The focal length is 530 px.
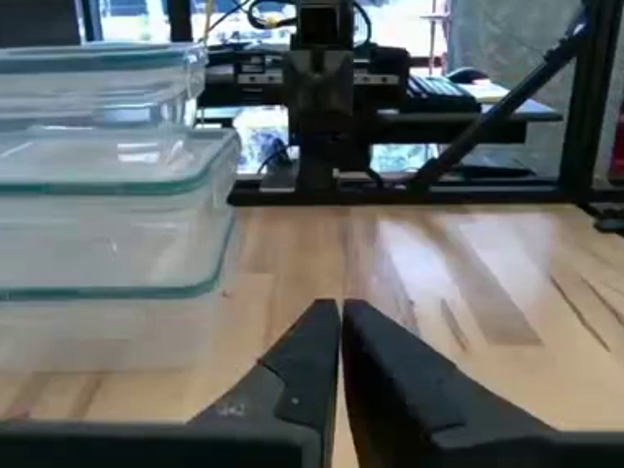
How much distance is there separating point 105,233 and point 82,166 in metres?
0.051

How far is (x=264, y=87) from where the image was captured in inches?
23.17

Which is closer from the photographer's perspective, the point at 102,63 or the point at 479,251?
the point at 102,63

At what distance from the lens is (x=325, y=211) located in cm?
73.7

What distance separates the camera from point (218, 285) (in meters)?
0.385

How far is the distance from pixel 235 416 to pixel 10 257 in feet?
1.192

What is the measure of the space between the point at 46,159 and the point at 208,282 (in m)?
0.143

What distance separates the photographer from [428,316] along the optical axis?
1.561 feet

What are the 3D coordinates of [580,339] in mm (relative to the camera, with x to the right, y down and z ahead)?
(219, 86, 438)

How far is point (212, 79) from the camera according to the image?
0.584 meters

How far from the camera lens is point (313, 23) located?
0.580 metres

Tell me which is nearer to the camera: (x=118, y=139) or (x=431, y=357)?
(x=431, y=357)

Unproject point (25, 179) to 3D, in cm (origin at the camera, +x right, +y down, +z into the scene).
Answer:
(-18.5, -3.5, 33.5)

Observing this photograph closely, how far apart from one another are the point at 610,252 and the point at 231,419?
2.086 feet

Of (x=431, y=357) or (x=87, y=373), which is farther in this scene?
(x=87, y=373)

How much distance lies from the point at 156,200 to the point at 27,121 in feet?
0.396

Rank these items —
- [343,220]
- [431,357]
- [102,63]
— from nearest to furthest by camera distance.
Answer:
[431,357] < [102,63] < [343,220]

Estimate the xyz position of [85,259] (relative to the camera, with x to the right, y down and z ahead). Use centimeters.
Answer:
(-15.4, 1.7, 35.5)

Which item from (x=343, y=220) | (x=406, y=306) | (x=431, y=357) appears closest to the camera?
(x=431, y=357)

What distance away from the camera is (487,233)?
0.659 meters

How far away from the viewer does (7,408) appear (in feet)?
1.177

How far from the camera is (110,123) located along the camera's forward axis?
14.57 inches
